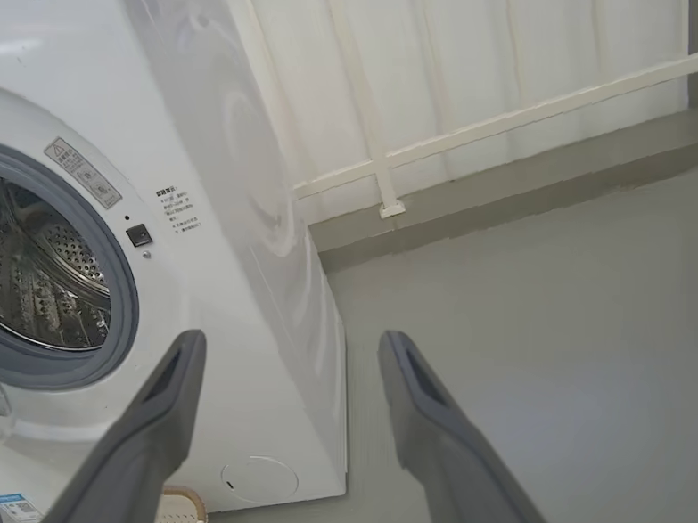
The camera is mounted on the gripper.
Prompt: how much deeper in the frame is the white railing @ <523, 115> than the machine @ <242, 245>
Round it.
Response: Depth difference is 28 in.

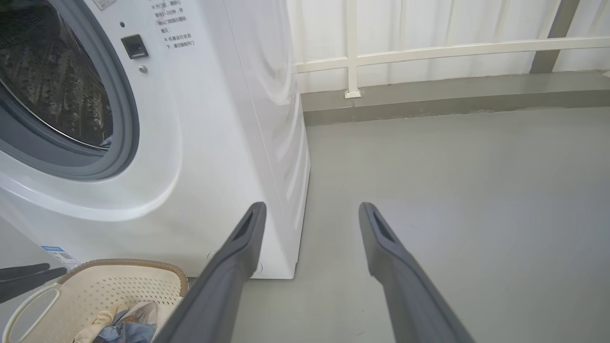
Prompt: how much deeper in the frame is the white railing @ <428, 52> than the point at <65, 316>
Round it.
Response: Depth difference is 19 in.

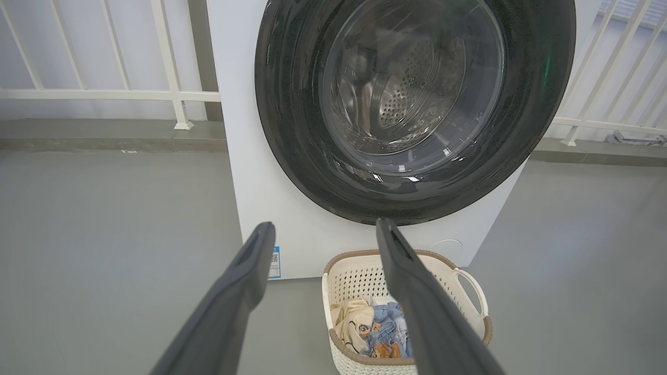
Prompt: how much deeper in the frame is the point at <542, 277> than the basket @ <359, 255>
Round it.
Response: Depth difference is 6 in.

